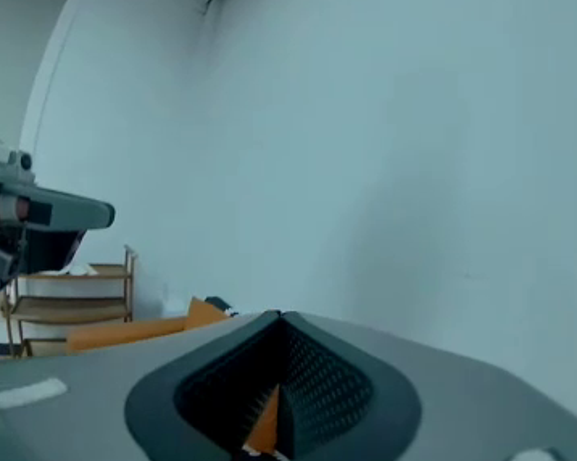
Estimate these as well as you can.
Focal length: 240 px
Which object has the greater depth, pixel [450, 311] or pixel [134, 152]? Answer: pixel [134, 152]
Checking: how far is pixel [381, 16] from pixel [279, 24] in cm? Leave out the unit. Answer: 53.8
In this picture, how far from the camera is pixel [334, 87] in cm? Leave out the unit. Answer: 65.7
Pixel [450, 311] and pixel [160, 113]: distance in cm? Leave out the unit. Answer: 176.8
Along the viewing direction, how far away is pixel [381, 16] in cm? Leave out the unit. Answer: 51.9
